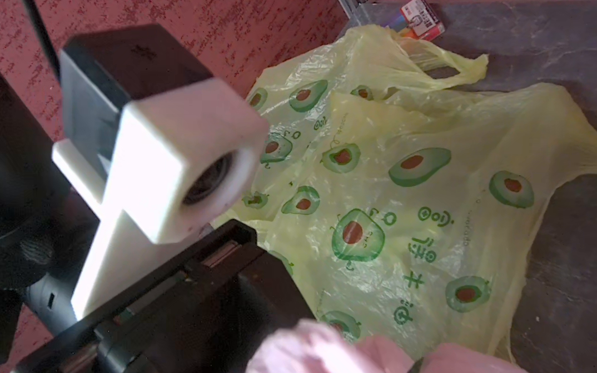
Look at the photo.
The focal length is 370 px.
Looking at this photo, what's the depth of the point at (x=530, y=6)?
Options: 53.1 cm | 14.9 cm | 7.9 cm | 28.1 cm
53.1 cm
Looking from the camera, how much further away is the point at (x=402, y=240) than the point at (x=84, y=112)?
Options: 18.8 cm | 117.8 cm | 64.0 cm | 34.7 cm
34.7 cm
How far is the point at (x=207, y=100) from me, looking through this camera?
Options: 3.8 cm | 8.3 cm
8.3 cm
